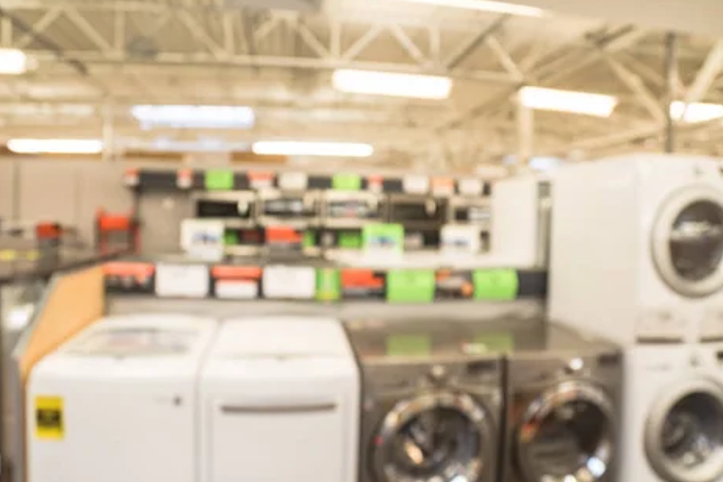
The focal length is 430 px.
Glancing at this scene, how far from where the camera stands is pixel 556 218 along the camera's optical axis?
2607 mm

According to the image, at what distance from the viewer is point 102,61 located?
4947 millimetres

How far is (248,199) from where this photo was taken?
4553 mm

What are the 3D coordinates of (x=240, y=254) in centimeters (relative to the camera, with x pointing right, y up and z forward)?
(-80, -8, 277)

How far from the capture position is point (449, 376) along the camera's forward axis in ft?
6.17

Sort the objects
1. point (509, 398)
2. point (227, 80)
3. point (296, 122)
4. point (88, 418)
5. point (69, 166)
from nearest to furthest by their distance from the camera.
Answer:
point (88, 418) → point (509, 398) → point (69, 166) → point (227, 80) → point (296, 122)

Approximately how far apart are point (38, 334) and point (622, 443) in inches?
105

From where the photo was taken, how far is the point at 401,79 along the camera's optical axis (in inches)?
161

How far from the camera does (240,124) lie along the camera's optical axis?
27.4 feet

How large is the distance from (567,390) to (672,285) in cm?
73

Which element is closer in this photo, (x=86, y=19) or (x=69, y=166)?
(x=69, y=166)

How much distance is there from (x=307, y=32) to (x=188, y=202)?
8.15 ft

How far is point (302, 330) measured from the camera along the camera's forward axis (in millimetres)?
2165

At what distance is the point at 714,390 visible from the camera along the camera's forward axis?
2181 millimetres

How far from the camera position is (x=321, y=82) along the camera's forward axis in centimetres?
687

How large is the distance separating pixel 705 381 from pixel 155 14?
5.95 metres

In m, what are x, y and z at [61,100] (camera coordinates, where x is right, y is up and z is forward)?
(-5.52, 2.58, 7.39)

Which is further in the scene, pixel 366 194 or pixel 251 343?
pixel 366 194

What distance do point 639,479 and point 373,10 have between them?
4.56 metres

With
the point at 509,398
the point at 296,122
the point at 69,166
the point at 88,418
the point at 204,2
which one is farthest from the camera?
the point at 296,122

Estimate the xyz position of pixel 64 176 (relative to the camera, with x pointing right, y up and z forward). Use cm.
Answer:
(-267, 59, 365)

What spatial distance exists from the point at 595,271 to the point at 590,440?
0.82 metres

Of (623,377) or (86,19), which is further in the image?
(86,19)
